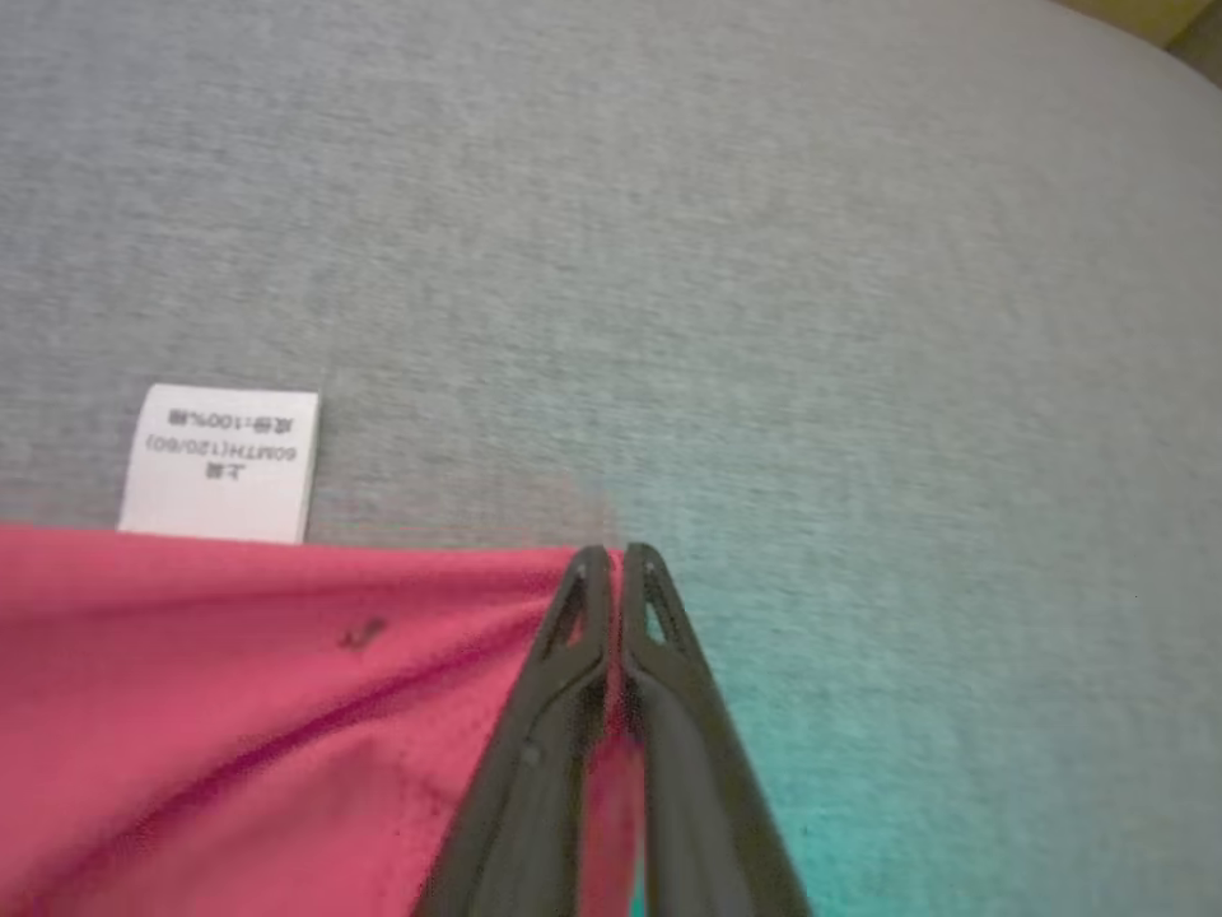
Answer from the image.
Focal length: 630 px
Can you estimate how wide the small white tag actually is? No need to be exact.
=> 0.03 m
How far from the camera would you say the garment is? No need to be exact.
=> 0.08 m
